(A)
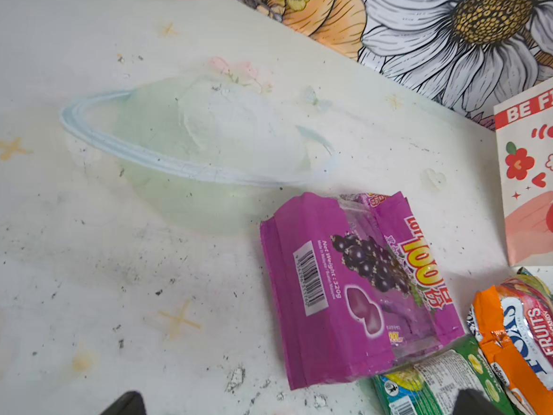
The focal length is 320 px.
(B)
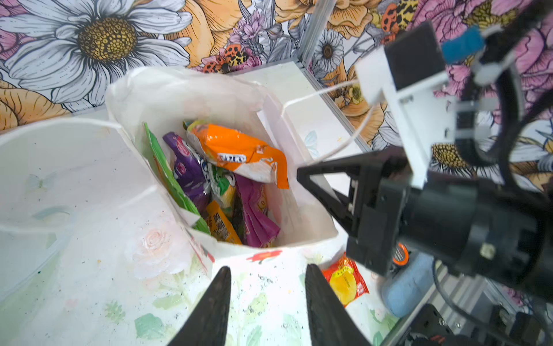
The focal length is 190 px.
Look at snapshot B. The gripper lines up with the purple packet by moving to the left.
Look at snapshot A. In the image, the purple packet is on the right.
